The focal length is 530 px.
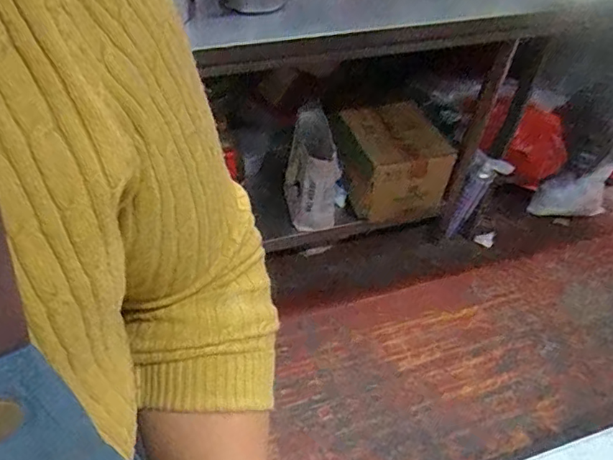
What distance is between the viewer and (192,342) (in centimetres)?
31.4

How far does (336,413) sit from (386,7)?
38.37 inches

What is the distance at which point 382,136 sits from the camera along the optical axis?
1457 mm

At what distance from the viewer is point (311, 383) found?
4.494 feet

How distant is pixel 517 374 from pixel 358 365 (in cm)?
43.9

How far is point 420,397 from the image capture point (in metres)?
1.394

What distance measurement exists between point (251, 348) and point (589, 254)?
1.712m

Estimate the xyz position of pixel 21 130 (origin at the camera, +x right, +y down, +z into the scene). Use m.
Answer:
(-0.082, -0.029, 0.150)

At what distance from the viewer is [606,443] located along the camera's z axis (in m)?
0.487

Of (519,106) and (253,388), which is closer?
(253,388)

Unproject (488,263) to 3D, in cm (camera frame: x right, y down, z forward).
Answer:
(57.0, 10.5, 169.0)

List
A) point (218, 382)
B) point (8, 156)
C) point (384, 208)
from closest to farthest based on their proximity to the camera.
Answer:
point (8, 156) < point (218, 382) < point (384, 208)

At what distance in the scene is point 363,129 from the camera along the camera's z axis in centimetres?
146.6

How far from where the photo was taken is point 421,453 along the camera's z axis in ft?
4.183

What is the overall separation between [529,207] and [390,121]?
780 mm

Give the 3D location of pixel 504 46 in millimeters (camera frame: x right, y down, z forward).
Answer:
(381, -354, 1040)

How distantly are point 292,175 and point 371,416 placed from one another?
0.634m

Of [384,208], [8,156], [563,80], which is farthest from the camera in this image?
[384,208]

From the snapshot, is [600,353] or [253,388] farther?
[600,353]

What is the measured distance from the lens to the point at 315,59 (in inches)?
46.37

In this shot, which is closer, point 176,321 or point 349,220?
point 176,321

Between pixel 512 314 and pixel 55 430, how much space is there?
5.145ft

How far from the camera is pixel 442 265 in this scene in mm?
1718
